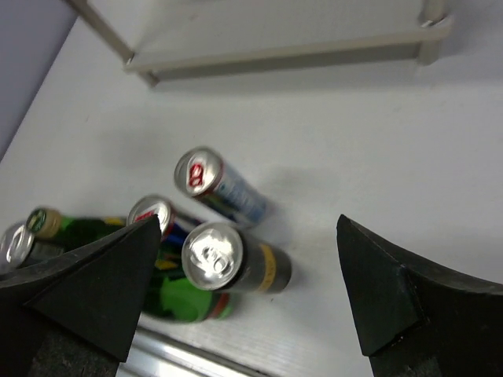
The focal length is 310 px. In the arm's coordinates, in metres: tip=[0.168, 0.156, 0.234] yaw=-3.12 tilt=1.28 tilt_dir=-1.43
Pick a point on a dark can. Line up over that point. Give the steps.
Dark can: at (224, 258)
Spot straight below the gripper: (328, 275)
Error right in the image ~ -0.055 m
Error up in the image ~ -0.001 m
Image right, in the arm's axes = (cos(yaw), sin(yaw)) = (cos(-3.12), sin(-3.12)) = (-1.000, -0.022)
Image up, in the arm's axes = (-sin(yaw), cos(yaw)) = (0.022, -1.000)
Move = error right * image right + error up * image up = -0.055 * (-1.000, -0.022) + (-0.001) * (0.022, -1.000) = (0.055, 0.002) m
Target = tip + move = (0.168, 0.156) + (0.055, 0.002) = (0.223, 0.158) m
Distance to move = sqrt(0.055**2 + 0.002**2) = 0.055 m
Lined up already (within 0.02 m)? 0.055 >= 0.02, so no
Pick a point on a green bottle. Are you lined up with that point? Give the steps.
Green bottle: at (67, 232)
Spot straight below the gripper: (328, 275)
Error right in the image ~ -0.219 m
Error up in the image ~ 0.031 m
Image right, in the arm's axes = (cos(yaw), sin(yaw)) = (cos(-3.12), sin(-3.12)) = (-1.000, -0.022)
Image up, in the arm's axes = (-sin(yaw), cos(yaw)) = (0.022, -1.000)
Move = error right * image right + error up * image up = -0.219 * (-1.000, -0.022) + 0.031 * (0.022, -1.000) = (0.220, -0.026) m
Target = tip + move = (0.168, 0.156) + (0.220, -0.026) = (0.388, 0.130) m
Distance to move = sqrt(0.220**2 + (-0.026)**2) = 0.222 m
Lined up (within 0.02 m)? 0.222 >= 0.02, so no
